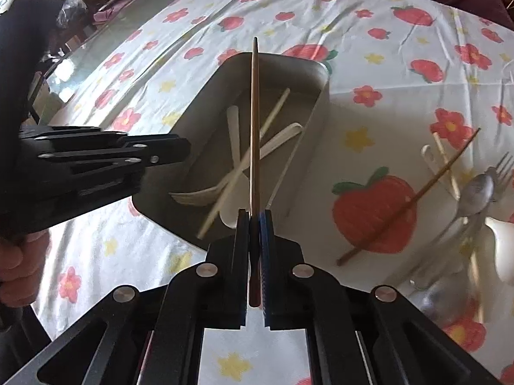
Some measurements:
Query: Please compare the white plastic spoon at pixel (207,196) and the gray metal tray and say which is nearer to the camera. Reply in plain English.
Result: When the white plastic spoon at pixel (207,196) and the gray metal tray are compared by distance to the camera, the closer is the white plastic spoon.
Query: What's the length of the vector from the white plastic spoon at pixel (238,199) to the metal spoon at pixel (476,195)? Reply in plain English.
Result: The distance from the white plastic spoon at pixel (238,199) to the metal spoon at pixel (476,195) is 9 in.
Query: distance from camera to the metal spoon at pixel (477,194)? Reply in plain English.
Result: As far as I can tell, the metal spoon at pixel (477,194) is 7 in from the camera.
